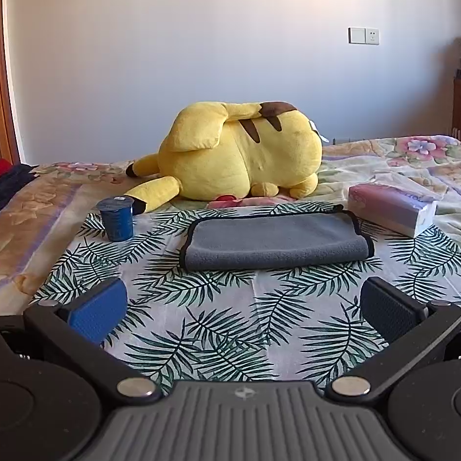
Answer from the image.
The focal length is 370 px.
> I'd like to know the width of the tissue pack at (392, 209). Measure in cm.
7.5 centimetres wide.
> From where this photo was taken, how far away is the palm-leaf cloth at (242, 326), in cm?
Depth: 40.0 centimetres.
> Which one is less deep in the scene, the blue cup at (115, 219) or the yellow plush toy at (238, 155)?
The blue cup is closer.
